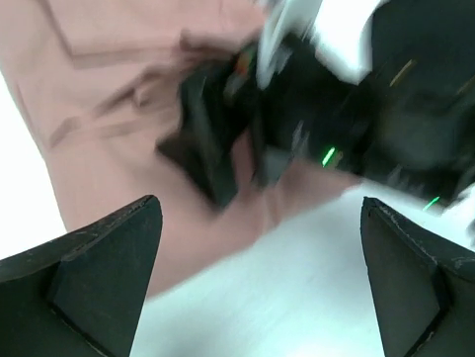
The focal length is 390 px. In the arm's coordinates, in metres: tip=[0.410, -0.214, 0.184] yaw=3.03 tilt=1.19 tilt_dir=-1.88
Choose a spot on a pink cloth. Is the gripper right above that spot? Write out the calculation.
Pink cloth: at (81, 4)
Where the gripper would land: (173, 234)
Error right in the picture ≈ -0.083 m
Error up in the picture ≈ 0.169 m
Picture right, in the arm's axes = (cos(yaw), sin(yaw)) = (cos(3.03), sin(3.03)) = (-0.994, 0.111)
Picture up, in the arm's axes = (-sin(yaw), cos(yaw)) = (-0.111, -0.994)
Move = error right * picture right + error up * picture up = -0.083 * (-0.994, 0.111) + 0.169 * (-0.111, -0.994) = (0.064, -0.177) m
Target = tip + move = (0.410, -0.214) + (0.064, -0.177) = (0.474, -0.391) m
Length of the move = sqrt(0.064^2 + (-0.177)^2) = 0.188 m
Lined up (within 0.02 m)? 0.188 >= 0.02, so no
